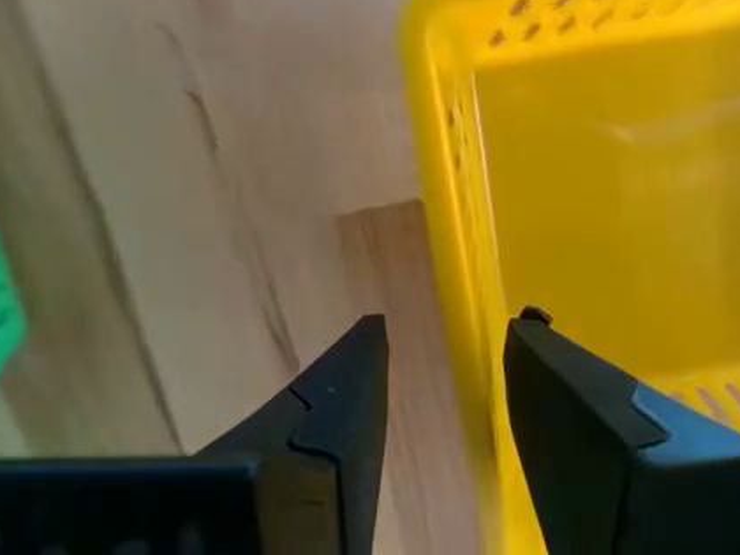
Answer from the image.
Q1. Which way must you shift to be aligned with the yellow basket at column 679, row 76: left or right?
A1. Right.

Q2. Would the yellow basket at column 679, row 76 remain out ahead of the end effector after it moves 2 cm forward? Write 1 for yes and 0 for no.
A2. 1

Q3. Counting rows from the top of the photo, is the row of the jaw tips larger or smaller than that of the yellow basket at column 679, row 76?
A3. Larger.

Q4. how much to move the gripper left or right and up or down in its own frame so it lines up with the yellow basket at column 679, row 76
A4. Right 5.6 cm and up 4.5 cm.

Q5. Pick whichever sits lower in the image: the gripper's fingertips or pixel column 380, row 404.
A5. Pixel column 380, row 404.

